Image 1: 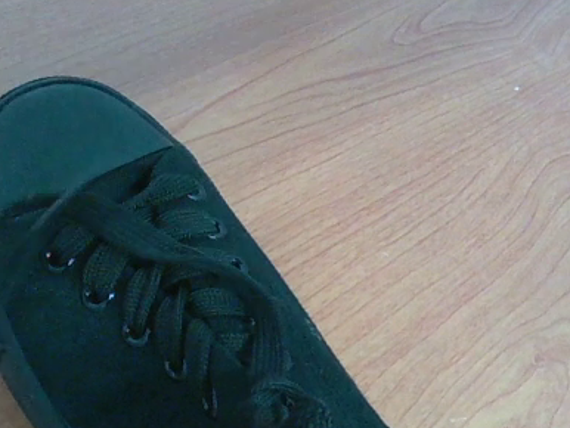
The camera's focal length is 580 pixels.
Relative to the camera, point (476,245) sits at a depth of 27cm.
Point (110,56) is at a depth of 27cm.
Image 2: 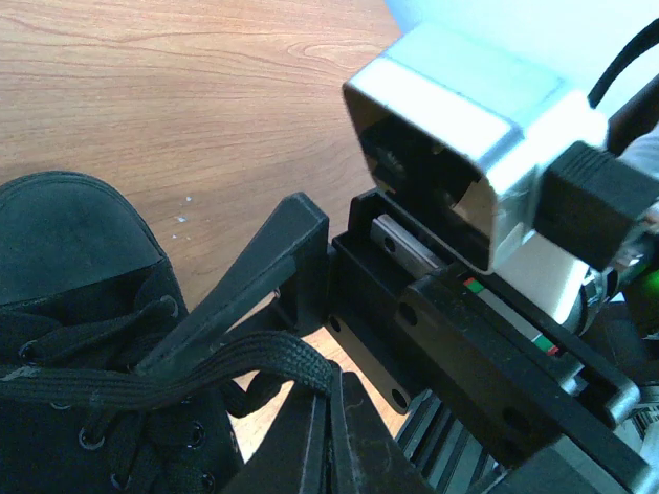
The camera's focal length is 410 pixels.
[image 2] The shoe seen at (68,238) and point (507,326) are 16cm apart.
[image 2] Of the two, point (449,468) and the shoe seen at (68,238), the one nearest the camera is the shoe seen at (68,238).
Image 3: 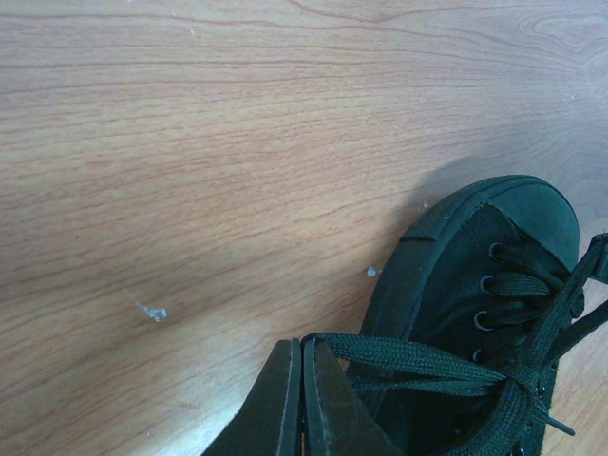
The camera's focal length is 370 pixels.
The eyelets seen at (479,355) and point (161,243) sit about 13cm from each other.
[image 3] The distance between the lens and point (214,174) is 15cm.
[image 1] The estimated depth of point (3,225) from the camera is 17cm.
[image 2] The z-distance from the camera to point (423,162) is 8cm.
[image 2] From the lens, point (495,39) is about 62cm away.
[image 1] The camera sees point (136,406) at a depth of 16cm.
